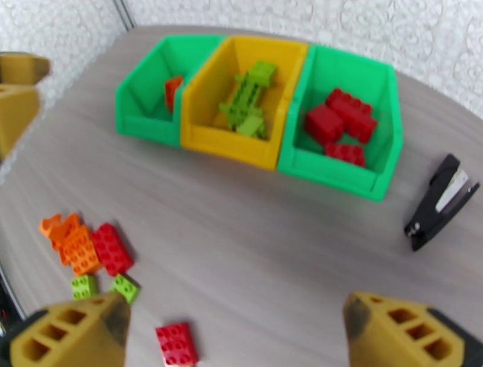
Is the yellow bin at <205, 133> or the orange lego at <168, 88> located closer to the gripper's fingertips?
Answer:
The yellow bin.
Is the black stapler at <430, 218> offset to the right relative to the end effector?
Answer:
Yes.
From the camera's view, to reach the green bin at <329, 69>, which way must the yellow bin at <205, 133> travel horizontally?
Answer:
Right.
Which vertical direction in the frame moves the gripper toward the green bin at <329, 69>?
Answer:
Up.
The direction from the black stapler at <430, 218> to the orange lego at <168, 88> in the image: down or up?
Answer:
Up.
